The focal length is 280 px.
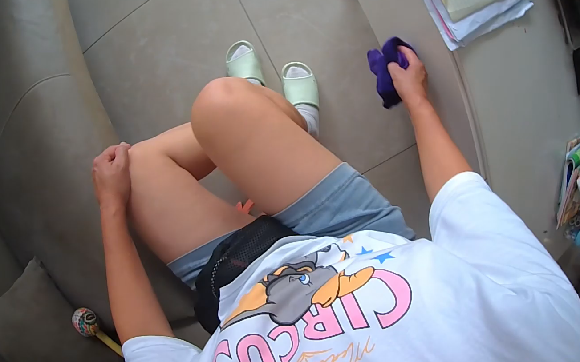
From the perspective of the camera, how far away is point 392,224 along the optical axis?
40.8 cm

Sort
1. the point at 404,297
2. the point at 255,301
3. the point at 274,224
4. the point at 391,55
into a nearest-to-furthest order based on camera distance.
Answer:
the point at 404,297 → the point at 255,301 → the point at 274,224 → the point at 391,55

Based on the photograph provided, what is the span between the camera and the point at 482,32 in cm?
33.0

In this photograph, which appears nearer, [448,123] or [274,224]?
[274,224]

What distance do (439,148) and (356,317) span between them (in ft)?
0.921

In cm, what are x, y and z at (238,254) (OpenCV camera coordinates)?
(-7.2, 10.3, 36.9)

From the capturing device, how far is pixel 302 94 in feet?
2.263

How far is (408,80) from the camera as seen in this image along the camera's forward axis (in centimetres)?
42.7

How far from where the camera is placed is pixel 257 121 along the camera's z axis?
0.328 m

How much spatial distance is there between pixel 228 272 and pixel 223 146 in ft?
0.562

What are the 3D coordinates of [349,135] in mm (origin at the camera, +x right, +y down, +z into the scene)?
(180, -135, 804)

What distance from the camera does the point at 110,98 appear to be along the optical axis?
0.702 metres

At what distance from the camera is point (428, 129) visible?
0.387m

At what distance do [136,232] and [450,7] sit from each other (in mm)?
623

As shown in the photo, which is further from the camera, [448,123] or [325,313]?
[448,123]

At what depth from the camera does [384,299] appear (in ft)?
0.672

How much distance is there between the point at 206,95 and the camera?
33.8 cm

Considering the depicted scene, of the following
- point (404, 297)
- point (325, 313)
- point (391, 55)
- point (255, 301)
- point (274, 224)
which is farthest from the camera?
point (391, 55)

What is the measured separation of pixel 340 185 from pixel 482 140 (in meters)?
0.293

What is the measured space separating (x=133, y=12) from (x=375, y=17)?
70.3 cm

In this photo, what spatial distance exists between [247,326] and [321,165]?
229 mm

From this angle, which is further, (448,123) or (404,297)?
(448,123)

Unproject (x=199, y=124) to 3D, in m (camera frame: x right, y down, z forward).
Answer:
(-0.120, -0.071, 0.342)
